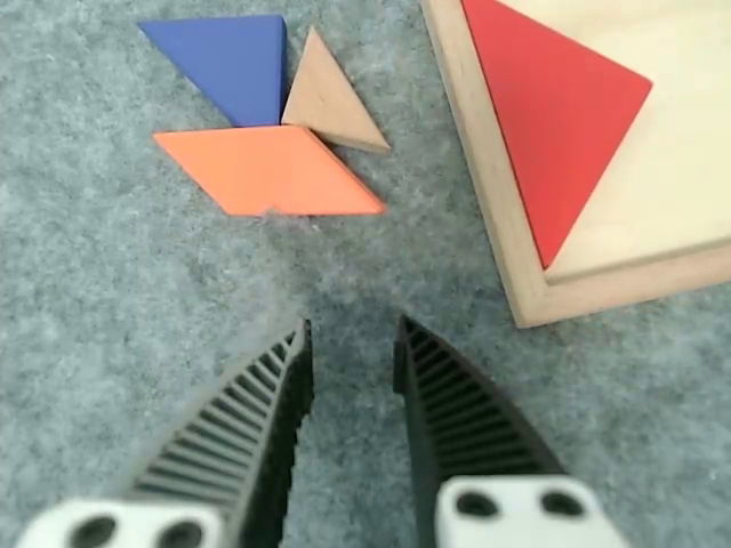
please estimate depth for the tan triangle at (x=326, y=107)
Answer: 15.1cm
Give the depth of the navy triangle at (x=234, y=57) relative to the camera.
Answer: 15.4cm
Does point (x=392, y=264) fall at a range of less than 6.2cm from the camera? (yes/no)
Answer: no
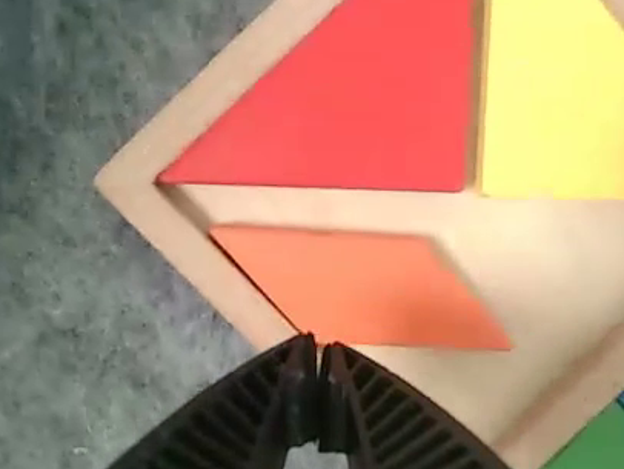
please estimate depth for point (x=577, y=42)
Answer: 15.4cm
Give the depth of point (x=597, y=311) relative to the camera.
Answer: 16.8cm
Does the red triangle at (x=357, y=88) fall at a range of less than 20cm from the camera? (yes/no)
Answer: yes
